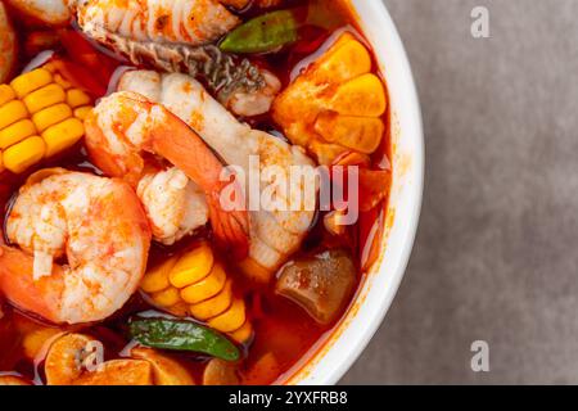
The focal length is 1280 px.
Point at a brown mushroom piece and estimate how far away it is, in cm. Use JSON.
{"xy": [319, 284], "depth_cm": 34.6}
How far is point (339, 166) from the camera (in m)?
0.344
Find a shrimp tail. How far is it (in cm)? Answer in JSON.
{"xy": [204, 177], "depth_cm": 32.5}
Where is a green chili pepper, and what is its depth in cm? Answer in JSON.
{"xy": [181, 337], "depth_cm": 34.4}
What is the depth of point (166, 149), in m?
0.323
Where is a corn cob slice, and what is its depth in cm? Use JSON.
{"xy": [335, 103], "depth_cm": 34.1}
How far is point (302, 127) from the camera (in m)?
0.344
